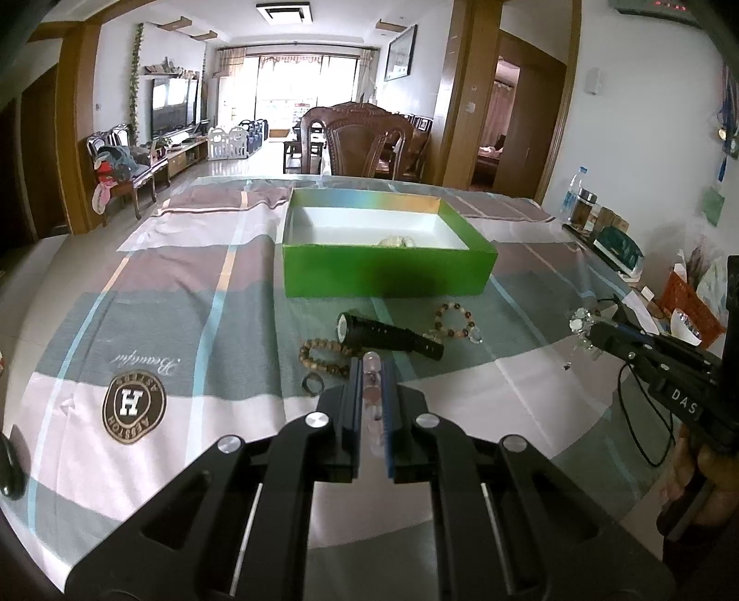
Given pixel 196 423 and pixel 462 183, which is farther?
pixel 462 183

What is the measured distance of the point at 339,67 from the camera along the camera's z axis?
14.154 ft

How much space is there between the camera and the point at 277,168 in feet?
11.744

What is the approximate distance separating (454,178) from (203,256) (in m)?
2.313

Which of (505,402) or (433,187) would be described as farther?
(433,187)

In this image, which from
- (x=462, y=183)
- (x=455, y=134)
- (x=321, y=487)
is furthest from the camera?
(x=462, y=183)

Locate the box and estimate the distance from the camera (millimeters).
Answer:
(388, 271), 332 millimeters

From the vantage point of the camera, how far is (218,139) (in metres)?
3.735

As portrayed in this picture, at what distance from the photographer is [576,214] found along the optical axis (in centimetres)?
80.9

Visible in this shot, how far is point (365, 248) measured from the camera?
306 mm

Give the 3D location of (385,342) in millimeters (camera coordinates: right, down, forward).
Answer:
(16, 49, 279)

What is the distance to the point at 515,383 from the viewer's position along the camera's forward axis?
0.886 feet

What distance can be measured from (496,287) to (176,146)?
4572 millimetres

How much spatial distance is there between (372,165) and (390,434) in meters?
1.124

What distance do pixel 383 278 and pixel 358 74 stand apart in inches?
237.03

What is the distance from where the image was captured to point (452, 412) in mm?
238

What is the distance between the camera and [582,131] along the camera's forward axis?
0.826 m

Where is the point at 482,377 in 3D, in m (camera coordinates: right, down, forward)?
(0.120, 0.089, 0.276)
